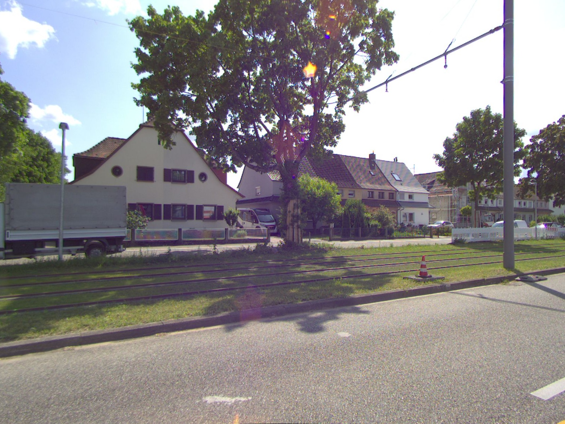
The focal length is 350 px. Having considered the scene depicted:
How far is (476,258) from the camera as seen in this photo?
13651 mm

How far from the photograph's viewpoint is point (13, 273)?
9.45m

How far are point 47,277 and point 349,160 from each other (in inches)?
1682

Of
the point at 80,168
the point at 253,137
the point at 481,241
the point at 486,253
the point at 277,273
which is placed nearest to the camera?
the point at 277,273

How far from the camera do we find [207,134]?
17.7 metres

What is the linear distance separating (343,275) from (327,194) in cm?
2635

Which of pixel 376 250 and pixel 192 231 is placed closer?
pixel 376 250

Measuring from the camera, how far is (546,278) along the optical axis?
9306mm

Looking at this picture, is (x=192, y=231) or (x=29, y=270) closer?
(x=29, y=270)

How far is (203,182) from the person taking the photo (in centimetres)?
2946

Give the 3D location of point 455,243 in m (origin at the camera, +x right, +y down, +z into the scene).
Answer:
(10.56, 1.86, 21.27)

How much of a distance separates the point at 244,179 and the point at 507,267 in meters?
35.4

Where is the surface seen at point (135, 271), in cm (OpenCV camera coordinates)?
(-426, 167, 1007)

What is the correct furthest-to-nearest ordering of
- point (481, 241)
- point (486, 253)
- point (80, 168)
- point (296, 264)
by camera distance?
point (80, 168) → point (481, 241) → point (486, 253) → point (296, 264)

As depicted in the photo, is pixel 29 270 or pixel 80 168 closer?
pixel 29 270

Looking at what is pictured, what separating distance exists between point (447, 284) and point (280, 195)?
1089cm

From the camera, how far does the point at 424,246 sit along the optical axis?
19398mm

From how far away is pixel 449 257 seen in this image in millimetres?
13919

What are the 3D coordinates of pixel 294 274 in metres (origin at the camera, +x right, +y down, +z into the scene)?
(0.34, 1.67, 9.75)

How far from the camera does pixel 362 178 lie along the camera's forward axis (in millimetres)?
46102

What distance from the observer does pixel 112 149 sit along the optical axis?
25819 mm

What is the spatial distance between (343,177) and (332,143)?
2507 centimetres

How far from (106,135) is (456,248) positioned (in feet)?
90.7
